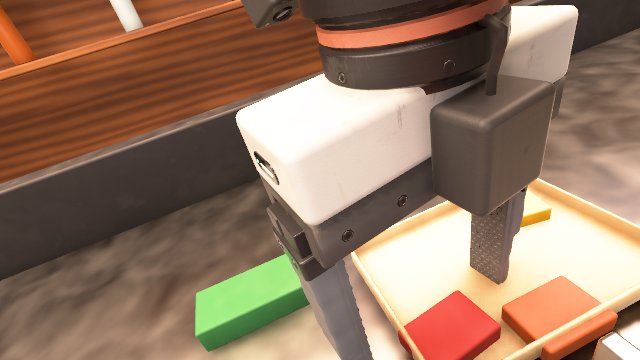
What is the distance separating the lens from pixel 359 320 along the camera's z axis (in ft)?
0.497

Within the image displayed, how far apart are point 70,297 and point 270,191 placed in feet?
1.201

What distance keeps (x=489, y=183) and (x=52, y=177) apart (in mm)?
479

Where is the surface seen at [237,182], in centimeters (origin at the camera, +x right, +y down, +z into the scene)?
(-12.2, 0.4, 47.0)

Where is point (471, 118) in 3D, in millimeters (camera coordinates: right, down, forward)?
(42, -17, 89)

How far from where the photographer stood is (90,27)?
1.364 meters

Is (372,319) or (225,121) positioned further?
(225,121)

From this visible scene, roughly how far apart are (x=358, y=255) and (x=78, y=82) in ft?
5.533

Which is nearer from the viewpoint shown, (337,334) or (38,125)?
(337,334)

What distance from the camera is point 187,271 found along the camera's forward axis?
1.120ft

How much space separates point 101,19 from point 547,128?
5.740 feet

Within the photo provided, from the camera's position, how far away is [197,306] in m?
0.263

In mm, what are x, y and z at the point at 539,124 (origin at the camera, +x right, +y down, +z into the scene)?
(66, -17, 96)

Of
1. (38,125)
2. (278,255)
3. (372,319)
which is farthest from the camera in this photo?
(38,125)

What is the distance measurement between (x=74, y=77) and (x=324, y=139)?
178.3cm

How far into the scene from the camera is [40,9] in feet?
4.231

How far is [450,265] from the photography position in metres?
0.247

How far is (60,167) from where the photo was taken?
399 millimetres

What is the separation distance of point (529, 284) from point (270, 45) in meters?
1.642

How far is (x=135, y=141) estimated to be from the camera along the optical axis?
1.348ft

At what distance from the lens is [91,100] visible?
4.850 feet

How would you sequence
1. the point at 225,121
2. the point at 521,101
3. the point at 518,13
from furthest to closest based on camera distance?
the point at 225,121
the point at 518,13
the point at 521,101

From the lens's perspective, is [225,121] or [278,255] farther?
[225,121]
